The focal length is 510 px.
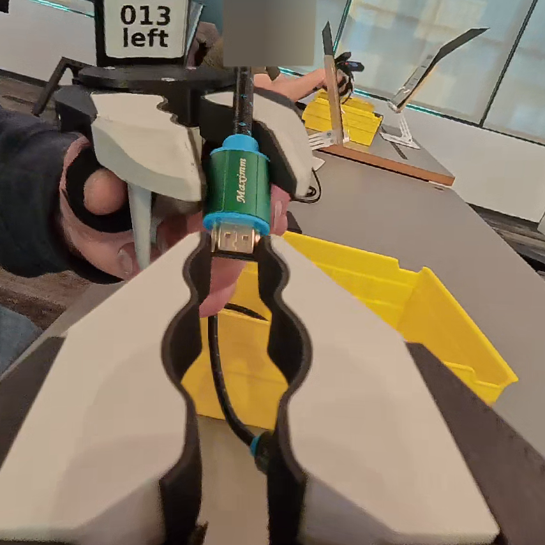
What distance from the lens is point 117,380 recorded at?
0.272 feet

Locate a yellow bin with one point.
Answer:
[406, 315]

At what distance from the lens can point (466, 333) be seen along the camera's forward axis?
45.7 cm

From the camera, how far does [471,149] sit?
5.184 metres

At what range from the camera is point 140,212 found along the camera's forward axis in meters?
0.171

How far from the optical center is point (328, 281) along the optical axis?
113mm

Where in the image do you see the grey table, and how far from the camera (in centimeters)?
[485, 275], 100.6 centimeters

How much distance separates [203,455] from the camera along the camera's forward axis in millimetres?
364

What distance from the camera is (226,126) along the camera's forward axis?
0.646 feet

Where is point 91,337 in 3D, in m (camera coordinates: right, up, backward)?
(-0.034, -0.012, -0.092)

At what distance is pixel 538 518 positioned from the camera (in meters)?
0.067

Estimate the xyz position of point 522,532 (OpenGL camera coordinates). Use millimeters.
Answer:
(31, -32, -65)
